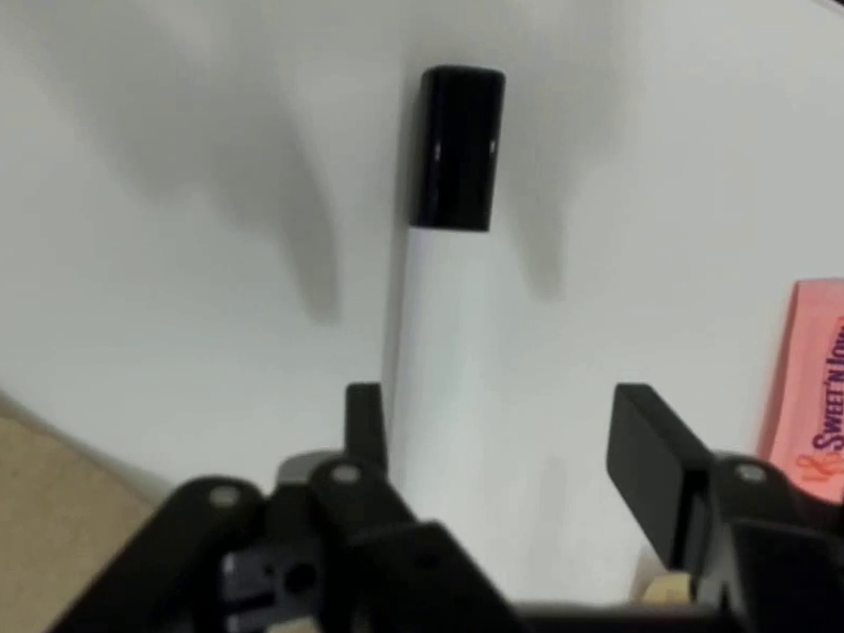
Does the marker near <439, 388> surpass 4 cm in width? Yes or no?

No

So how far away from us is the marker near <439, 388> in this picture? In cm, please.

19.1 cm

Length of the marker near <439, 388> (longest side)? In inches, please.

4.1 in

